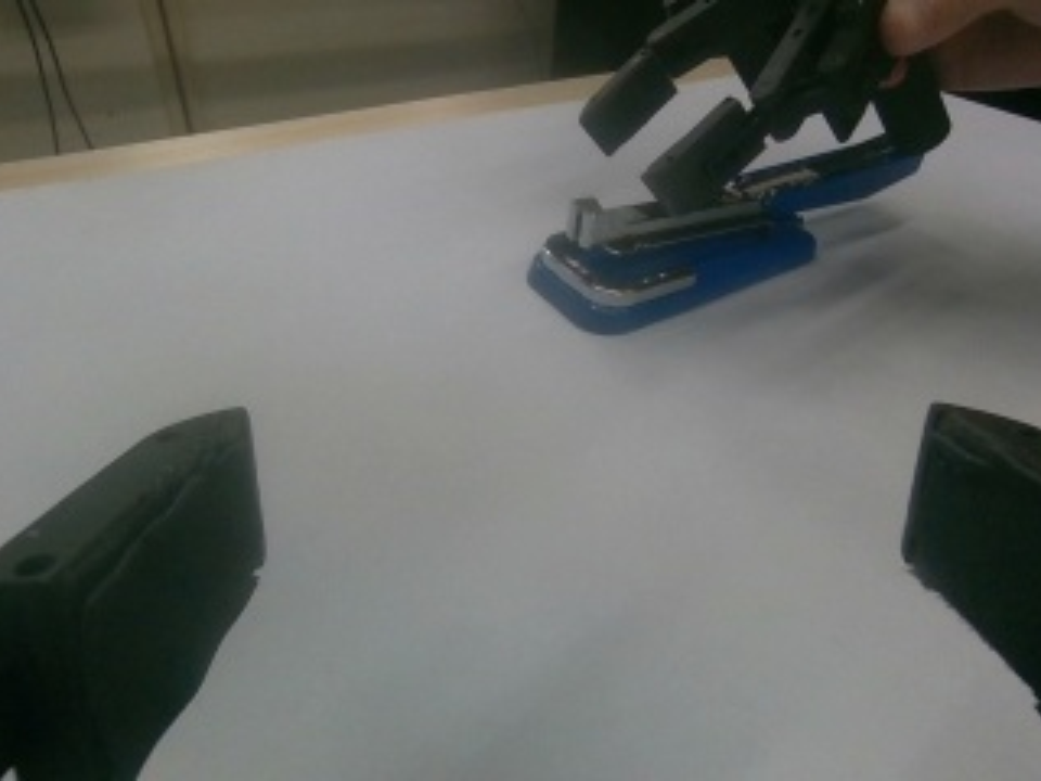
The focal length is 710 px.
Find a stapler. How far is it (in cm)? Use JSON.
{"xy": [652, 258], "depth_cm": 28.1}
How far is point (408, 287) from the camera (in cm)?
28.8
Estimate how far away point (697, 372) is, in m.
0.255
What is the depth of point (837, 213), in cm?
37.0
